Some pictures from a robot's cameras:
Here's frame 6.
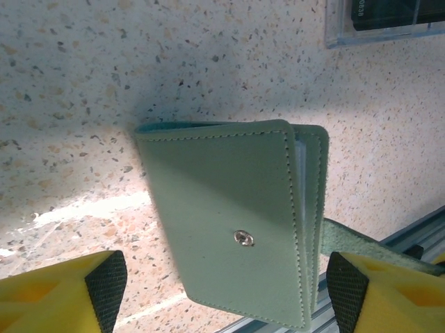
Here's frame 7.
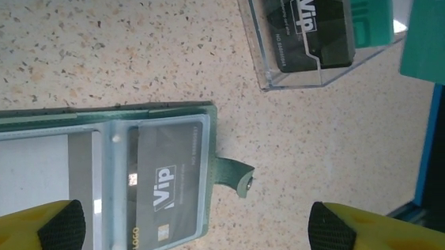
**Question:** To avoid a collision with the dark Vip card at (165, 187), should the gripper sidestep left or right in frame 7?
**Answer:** right

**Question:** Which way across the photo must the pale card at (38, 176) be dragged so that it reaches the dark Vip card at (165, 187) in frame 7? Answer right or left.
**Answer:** right

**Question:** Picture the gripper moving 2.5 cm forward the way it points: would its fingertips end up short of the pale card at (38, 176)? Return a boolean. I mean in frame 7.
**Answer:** true

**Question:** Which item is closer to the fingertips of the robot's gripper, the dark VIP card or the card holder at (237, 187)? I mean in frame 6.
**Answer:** the card holder

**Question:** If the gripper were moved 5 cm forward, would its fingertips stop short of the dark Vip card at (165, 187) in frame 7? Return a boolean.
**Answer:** true

